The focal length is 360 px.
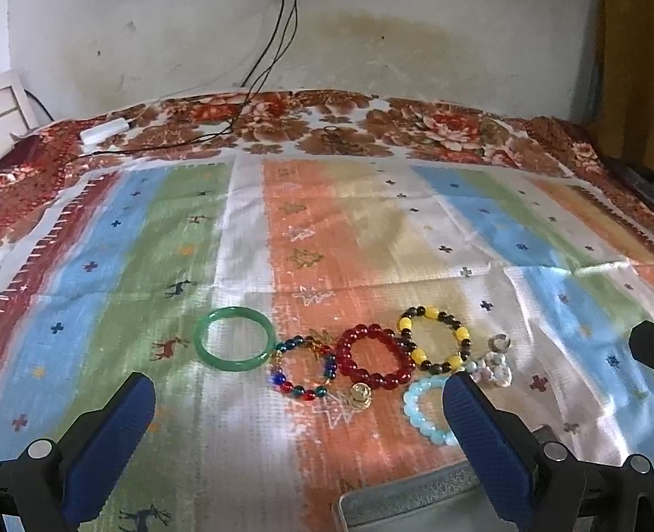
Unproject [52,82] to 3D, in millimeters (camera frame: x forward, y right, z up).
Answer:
(800, -896, 632)

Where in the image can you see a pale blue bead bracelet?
(426,411)

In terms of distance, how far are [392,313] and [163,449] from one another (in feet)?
0.83

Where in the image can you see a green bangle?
(234,339)

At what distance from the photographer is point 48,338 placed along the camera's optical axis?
0.910ft

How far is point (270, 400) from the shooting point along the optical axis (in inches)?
10.32

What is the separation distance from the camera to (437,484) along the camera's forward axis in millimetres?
172

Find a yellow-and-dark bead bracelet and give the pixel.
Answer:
(435,339)

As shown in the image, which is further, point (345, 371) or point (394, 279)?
point (394, 279)

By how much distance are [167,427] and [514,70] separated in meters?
1.41

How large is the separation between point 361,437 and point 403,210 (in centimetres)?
39.6

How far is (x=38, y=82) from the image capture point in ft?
2.56

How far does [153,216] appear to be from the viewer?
494 mm

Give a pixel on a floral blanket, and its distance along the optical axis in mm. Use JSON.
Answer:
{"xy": [351, 122], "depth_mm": 935}

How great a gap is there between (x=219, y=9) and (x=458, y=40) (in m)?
0.76

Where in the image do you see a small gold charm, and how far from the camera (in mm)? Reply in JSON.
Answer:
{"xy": [360, 395], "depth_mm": 276}

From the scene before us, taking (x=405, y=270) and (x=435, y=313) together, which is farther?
(x=405, y=270)

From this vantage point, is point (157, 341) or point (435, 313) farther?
point (435, 313)

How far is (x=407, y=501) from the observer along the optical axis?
0.576ft

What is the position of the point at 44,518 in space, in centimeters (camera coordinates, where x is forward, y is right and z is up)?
(3.6, -5.1, -4.6)

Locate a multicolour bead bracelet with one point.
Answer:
(303, 368)

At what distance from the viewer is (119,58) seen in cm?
82.7

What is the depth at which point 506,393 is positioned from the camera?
0.28 metres
